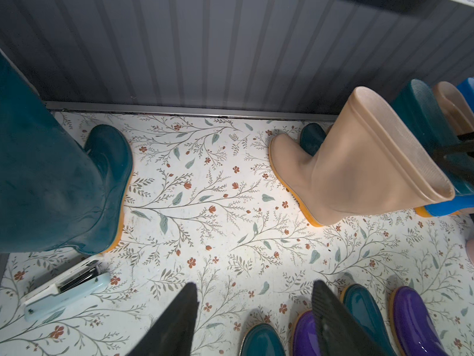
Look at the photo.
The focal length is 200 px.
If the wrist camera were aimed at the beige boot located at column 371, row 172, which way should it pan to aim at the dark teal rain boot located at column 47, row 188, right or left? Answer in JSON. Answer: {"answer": "left"}
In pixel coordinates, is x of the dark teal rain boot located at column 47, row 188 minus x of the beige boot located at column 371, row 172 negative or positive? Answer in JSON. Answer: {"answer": "negative"}
